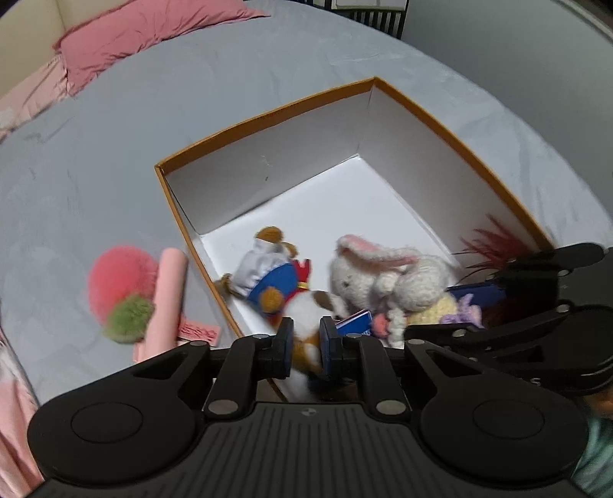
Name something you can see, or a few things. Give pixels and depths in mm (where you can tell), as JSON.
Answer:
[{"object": "sailor plush toy", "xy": [267, 279]}, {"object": "green tuft", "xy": [130, 319], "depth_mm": 191}, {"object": "pink roll", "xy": [165, 299], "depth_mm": 222}, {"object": "orange-rimmed white box", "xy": [290, 153], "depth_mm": 244}]

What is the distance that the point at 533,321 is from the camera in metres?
0.104

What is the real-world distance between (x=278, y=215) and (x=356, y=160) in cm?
11.6

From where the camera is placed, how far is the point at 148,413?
52 millimetres

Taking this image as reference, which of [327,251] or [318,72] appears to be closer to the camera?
[327,251]

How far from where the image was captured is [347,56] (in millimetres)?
512

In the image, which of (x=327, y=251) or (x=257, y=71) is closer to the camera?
(x=327, y=251)

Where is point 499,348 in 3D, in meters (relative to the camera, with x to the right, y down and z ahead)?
(0.096, 0.046, 0.114)

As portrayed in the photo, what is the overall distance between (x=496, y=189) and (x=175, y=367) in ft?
0.788

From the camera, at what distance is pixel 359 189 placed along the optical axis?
300mm

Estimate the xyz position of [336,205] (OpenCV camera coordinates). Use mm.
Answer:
(28, -52, 290)

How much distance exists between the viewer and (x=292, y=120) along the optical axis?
21.2 centimetres

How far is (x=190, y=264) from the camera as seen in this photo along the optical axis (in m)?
0.270

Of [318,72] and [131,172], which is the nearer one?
[131,172]

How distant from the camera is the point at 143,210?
11.88 inches

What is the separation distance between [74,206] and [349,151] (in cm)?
38.7

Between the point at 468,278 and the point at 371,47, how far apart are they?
2.037 ft

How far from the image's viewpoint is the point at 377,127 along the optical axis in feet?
0.894
